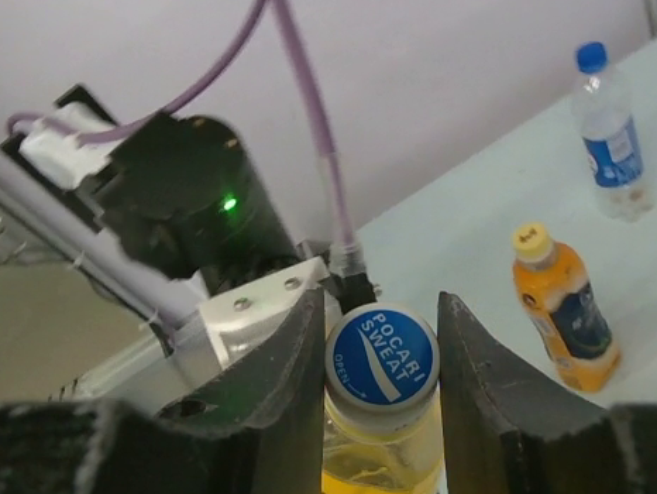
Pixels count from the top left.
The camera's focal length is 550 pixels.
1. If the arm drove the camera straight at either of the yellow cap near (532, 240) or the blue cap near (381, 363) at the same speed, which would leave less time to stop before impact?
the blue cap
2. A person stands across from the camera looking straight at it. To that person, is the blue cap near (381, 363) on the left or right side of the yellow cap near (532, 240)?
right
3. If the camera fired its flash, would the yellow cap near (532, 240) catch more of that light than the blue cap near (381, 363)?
no
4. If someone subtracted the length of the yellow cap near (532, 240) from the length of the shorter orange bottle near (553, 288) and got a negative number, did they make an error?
yes
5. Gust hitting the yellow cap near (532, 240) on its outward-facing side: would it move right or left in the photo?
left
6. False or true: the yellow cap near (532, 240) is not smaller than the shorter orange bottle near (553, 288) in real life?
false
